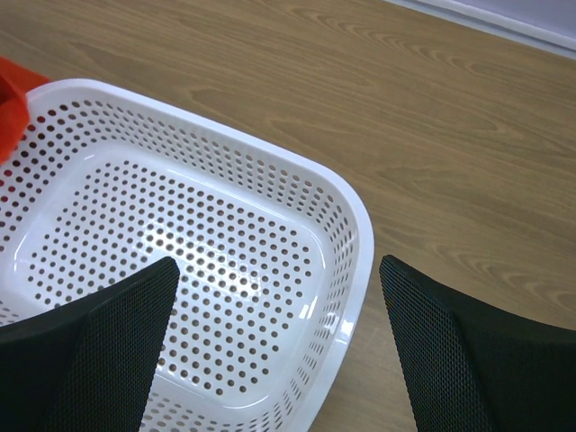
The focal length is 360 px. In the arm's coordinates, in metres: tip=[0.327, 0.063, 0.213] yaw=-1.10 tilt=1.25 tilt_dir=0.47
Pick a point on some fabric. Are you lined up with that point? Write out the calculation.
Fabric: at (11, 121)
Where the gripper would land, going straight down: (287, 316)
Error right in the image: about -0.243 m
Error up in the image: about 0.163 m
Image right, in the arm's axes = (cos(yaw), sin(yaw)) = (cos(-1.10), sin(-1.10)) = (0.454, -0.891)
Image up, in the arm's axes = (-sin(yaw), cos(yaw)) = (0.891, 0.454)
Move = error right * image right + error up * image up = -0.243 * (0.454, -0.891) + 0.163 * (0.891, 0.454) = (0.035, 0.291) m
Target = tip + move = (0.327, 0.063) + (0.035, 0.291) = (0.362, 0.354) m
Distance to move = sqrt(0.035^2 + 0.291^2) = 0.293 m
Lined up (within 0.02 m)? 0.293 >= 0.02, so no
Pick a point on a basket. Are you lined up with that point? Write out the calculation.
Basket: at (119, 180)
Where the gripper would land, going straight down: (287, 316)
Error right in the image: about -0.181 m
Error up in the image: about 0.145 m
Image right, in the arm's axes = (cos(yaw), sin(yaw)) = (cos(-1.10), sin(-1.10)) = (0.454, -0.891)
Image up, in the arm's axes = (-sin(yaw), cos(yaw)) = (0.891, 0.454)
Move = error right * image right + error up * image up = -0.181 * (0.454, -0.891) + 0.145 * (0.891, 0.454) = (0.047, 0.227) m
Target = tip + move = (0.327, 0.063) + (0.047, 0.227) = (0.374, 0.290) m
Distance to move = sqrt(0.047^2 + 0.227^2) = 0.232 m
Lined up (within 0.02 m)? 0.232 >= 0.02, so no
